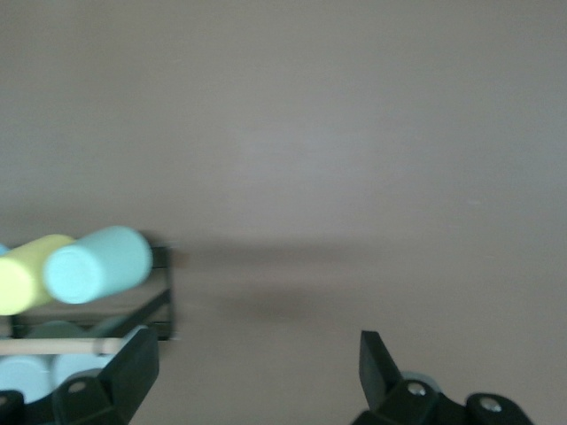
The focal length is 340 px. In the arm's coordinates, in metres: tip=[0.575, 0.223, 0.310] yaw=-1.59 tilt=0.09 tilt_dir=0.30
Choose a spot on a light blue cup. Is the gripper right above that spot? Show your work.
Light blue cup: at (104, 263)
Where the gripper would land: (282, 249)
Error right in the image ≈ -0.173 m
Error up in the image ≈ 0.007 m (measured in the arm's xy plane; from this camera angle, the point appears below the landing spot)
Image right, in the arm's axes = (cos(yaw), sin(yaw)) = (cos(-1.59), sin(-1.59)) = (-0.019, -1.000)
Image up, in the arm's axes = (-sin(yaw), cos(yaw)) = (1.000, -0.019)
Move = error right × image right + error up × image up = -0.173 × (-0.019, -1.000) + 0.007 × (1.000, -0.019) = (0.010, 0.173) m
Target = tip + move = (0.575, 0.223) + (0.010, 0.173) = (0.585, 0.396) m
Length of the move = √(0.010² + 0.173²) = 0.173 m
Lined up (within 0.02 m)? 0.173 ≥ 0.02, so no
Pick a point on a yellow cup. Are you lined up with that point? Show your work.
Yellow cup: at (22, 288)
Where the gripper would land: (282, 249)
Error right in the image ≈ -0.238 m
Error up in the image ≈ -0.011 m
Image right, in the arm's axes = (cos(yaw), sin(yaw)) = (cos(-1.59), sin(-1.59)) = (-0.019, -1.000)
Image up, in the arm's axes = (-sin(yaw), cos(yaw)) = (1.000, -0.019)
Move = error right × image right + error up × image up = -0.238 × (-0.019, -1.000) + (-0.011) × (1.000, -0.019) = (-0.006, 0.238) m
Target = tip + move = (0.575, 0.223) + (-0.006, 0.238) = (0.569, 0.461) m
Length of the move = √((-0.006)² + 0.238²) = 0.238 m
Lined up (within 0.02 m)? 0.238 ≥ 0.02, so no
